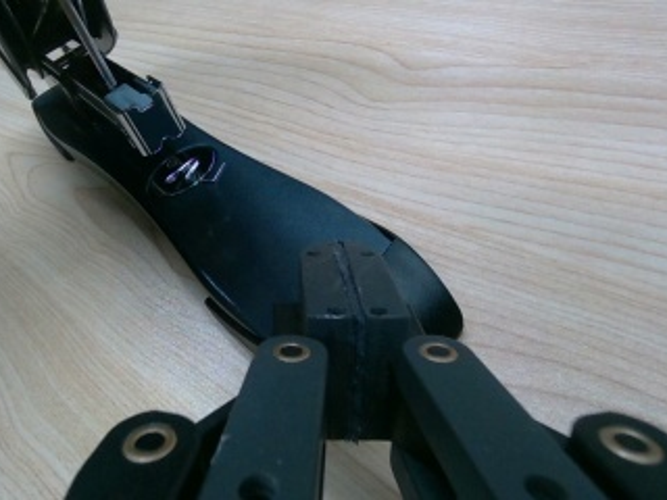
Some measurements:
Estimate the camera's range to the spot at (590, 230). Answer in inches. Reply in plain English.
Estimated at 5.2 inches.

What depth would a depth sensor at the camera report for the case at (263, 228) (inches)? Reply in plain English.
Close to 5.2 inches.

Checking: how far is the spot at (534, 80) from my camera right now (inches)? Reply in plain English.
It's roughly 7.0 inches from the lens.

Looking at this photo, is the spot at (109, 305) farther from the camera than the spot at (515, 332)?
yep

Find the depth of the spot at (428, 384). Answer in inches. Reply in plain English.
The depth is 2.5 inches.

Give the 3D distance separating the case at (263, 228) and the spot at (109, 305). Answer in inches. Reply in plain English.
I get 2.5 inches.

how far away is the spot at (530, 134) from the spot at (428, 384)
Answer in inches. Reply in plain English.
About 5.0 inches, straight-line.

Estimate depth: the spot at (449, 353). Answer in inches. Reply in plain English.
2.8 inches or so.

